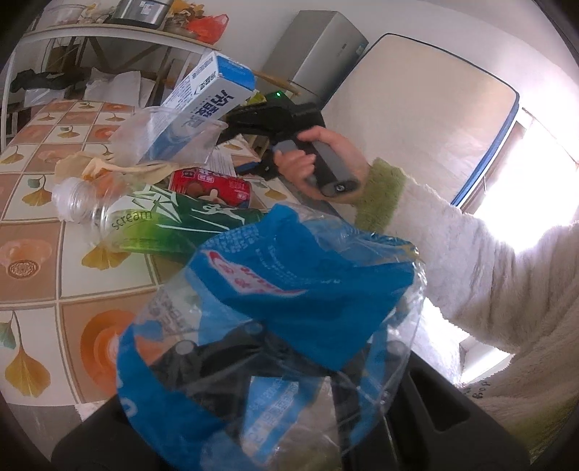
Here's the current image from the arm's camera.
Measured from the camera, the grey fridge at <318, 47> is 1529 mm away.
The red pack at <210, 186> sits 216 mm from the camera.
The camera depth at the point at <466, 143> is 1134 mm.
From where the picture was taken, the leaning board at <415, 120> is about 1378 mm away.
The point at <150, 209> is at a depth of 148 mm.
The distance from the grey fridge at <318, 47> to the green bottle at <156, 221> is 2207 mm.
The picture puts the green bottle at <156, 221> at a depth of 148 mm.
